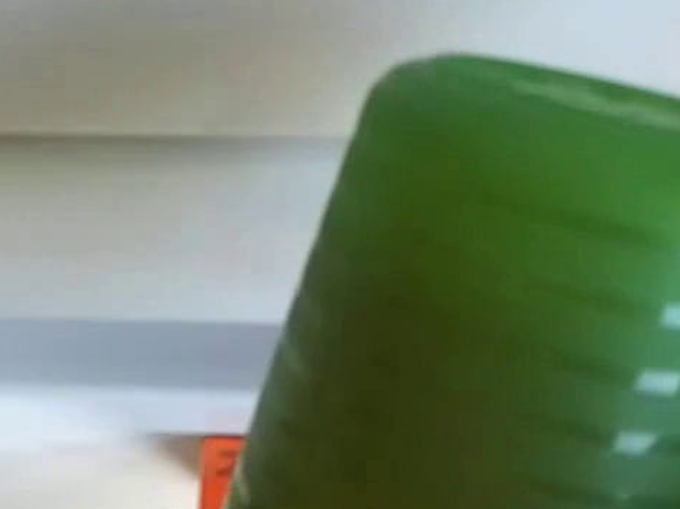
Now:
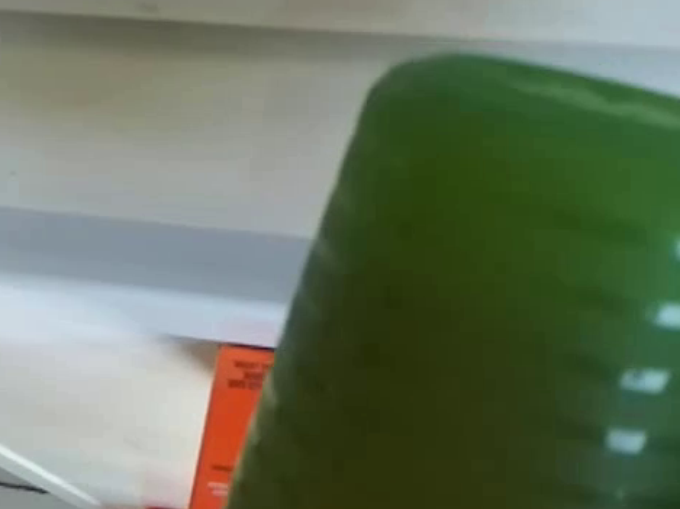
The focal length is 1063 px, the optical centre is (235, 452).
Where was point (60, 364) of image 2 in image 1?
[23, 473]
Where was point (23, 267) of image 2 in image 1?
[8, 377]
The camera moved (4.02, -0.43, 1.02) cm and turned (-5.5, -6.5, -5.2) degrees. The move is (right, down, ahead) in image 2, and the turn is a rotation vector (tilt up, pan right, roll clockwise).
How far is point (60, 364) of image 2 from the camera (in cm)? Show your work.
Same point in image 1: (23, 473)
Lens distortion: small
Corrected for the turn = (23, 473) rotated by (5.5, 6.5, 5.2) degrees = (149, 358)
Shift in x = 149 - 60 = 89 px
Pixels from centre = 149 - 235 = -86 px
Depth = (focal length * move right - pixels from centre * move ahead) / shift = (1063 * 4.02 - (-86) * 1.02) / 89 = (4273.26 - (-87.72)) / 89 = 4360.98 / 89 = 49.0 cm
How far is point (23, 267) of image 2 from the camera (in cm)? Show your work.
Same point in image 1: (8, 377)
Lens distortion: small
Corrected for the turn = (8, 377) rotated by (5.5, 6.5, 5.2) degrees = (142, 261)
Shift in x = 142 - 23 = 119 px
Pixels from centre = 142 - 235 = -93 px
Depth = (focal length * move right - pixels from centre * move ahead) / shift = (1063 * 4.02 - (-93) * 1.02) / 119 = (4273.26 - (-94.86)) / 119 = 4368.12 / 119 = 36.7 cm
